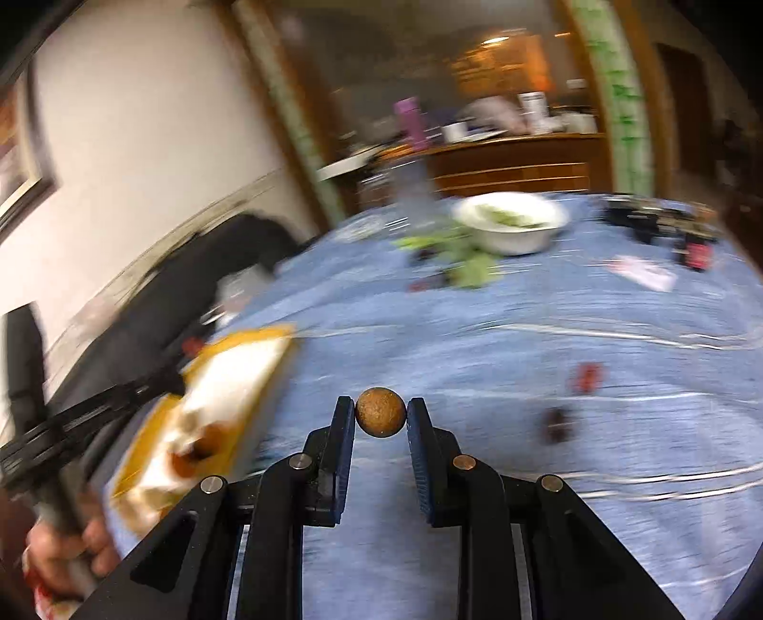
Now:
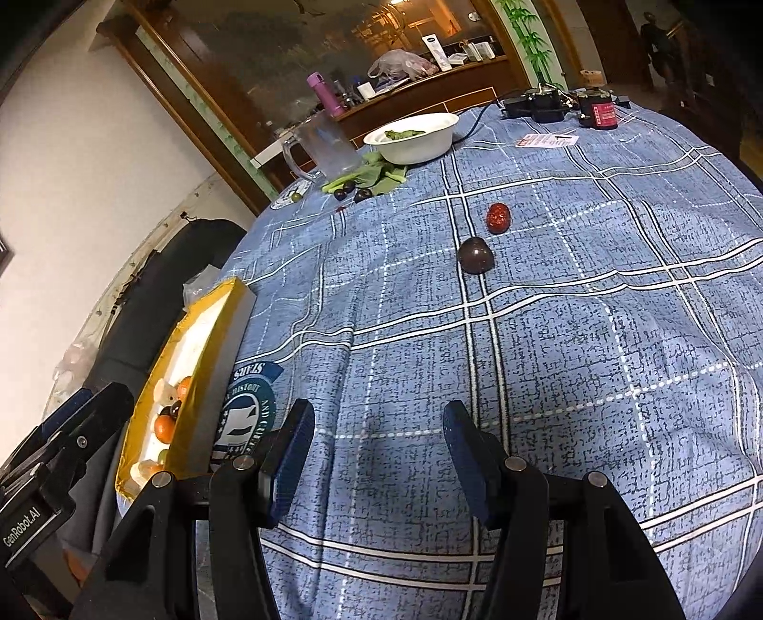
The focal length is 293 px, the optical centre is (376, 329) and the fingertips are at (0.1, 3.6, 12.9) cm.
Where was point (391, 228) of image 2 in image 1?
[468, 348]
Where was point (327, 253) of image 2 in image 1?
[391, 349]
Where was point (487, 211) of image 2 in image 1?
[574, 364]
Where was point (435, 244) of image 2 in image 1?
[512, 385]
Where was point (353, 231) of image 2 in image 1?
[424, 330]
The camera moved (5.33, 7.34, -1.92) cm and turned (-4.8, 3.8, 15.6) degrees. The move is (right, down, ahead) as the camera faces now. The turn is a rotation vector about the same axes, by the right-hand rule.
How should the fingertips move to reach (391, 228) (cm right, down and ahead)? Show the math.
Same point in image 1: (468, 348)
Lens distortion: small
Corrected for the turn = (468, 348) rotated by (4.8, -3.8, -15.6) degrees = (446, 301)
Parallax in y = 301 - 228 = 73 px
Pixels from centre = 301 - 329 = -28 px
Depth = (focal length * move down - pixels from centre * move ahead) / parallax = (293 * 7.34 - (-28) * (-1.92)) / 73 = (2150.62 - 53.76) / 73 = 2096.86 / 73 = 28.7 cm
Right of the camera: about 1.5 cm
Down from the camera: about -10.4 cm
From the fingertips = (right, down, depth) - fingertips = (1.5, -10.4, 28.7) - (0.1, 3.6, 12.9) = (1.4, -14.0, 15.8) cm
If I closed now, would that point be between the fingertips? no
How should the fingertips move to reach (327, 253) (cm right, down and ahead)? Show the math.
Same point in image 1: (391, 349)
Lens distortion: small
Corrected for the turn = (391, 349) rotated by (4.8, -3.8, -15.6) degrees = (373, 323)
Parallax in y = 323 - 253 = 70 px
Pixels from centre = 323 - 329 = -6 px
Depth = (focal length * move down - pixels from centre * move ahead) / parallax = (293 * 7.34 - (-6) * (-1.92)) / 70 = (2150.62 - 11.52) / 70 = 2139.1 / 70 = 30.6 cm
Right of the camera: about -5.3 cm
Down from the camera: about -8.2 cm
From the fingertips = (right, down, depth) - fingertips = (-5.3, -8.2, 30.6) - (0.1, 3.6, 12.9) = (-5.4, -11.8, 17.7) cm
If I closed now, would that point be between the fingertips? no
